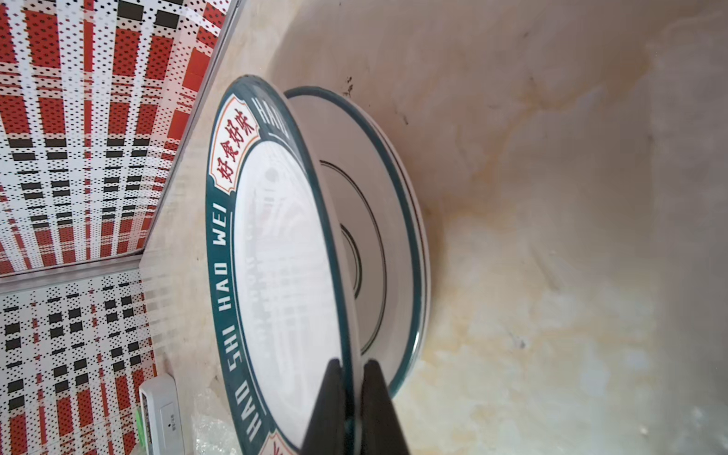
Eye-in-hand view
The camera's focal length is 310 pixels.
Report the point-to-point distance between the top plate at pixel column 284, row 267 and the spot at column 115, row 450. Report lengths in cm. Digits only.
85
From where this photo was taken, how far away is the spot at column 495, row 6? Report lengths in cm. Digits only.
12
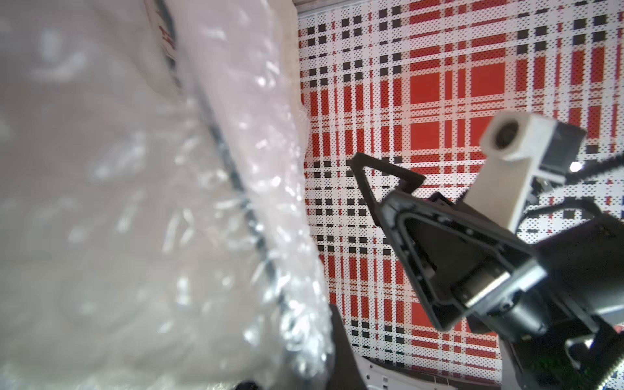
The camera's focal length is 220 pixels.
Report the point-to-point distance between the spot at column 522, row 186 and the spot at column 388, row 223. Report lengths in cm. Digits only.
11
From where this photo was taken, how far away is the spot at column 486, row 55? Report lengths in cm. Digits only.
54
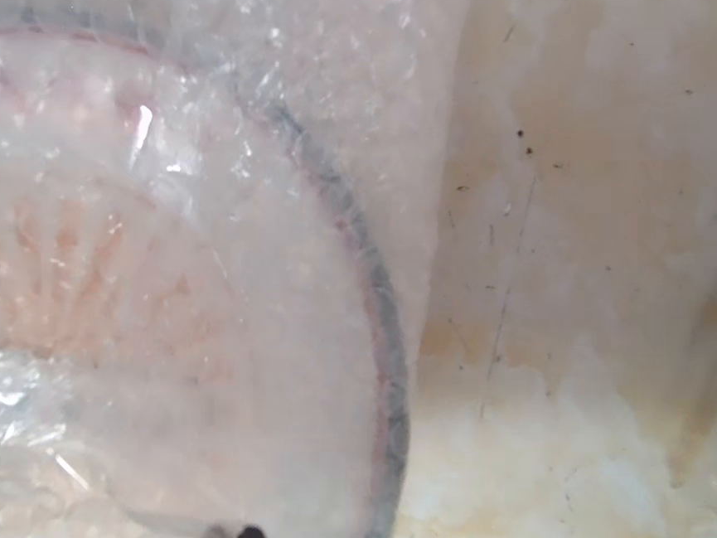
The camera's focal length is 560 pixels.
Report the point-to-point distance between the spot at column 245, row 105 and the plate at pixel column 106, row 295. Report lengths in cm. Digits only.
6
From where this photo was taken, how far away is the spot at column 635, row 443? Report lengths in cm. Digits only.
20
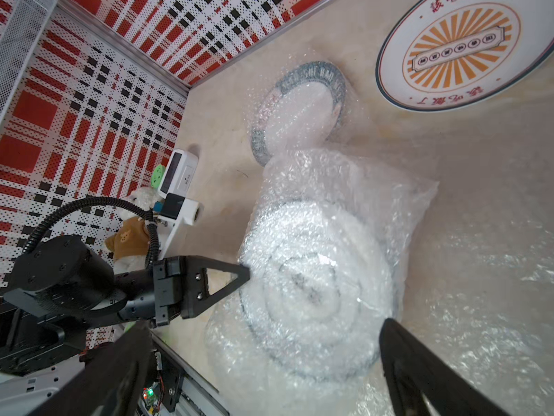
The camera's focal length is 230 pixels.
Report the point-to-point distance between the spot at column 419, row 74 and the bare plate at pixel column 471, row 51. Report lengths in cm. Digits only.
5
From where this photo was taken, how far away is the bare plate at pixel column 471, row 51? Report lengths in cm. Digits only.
30
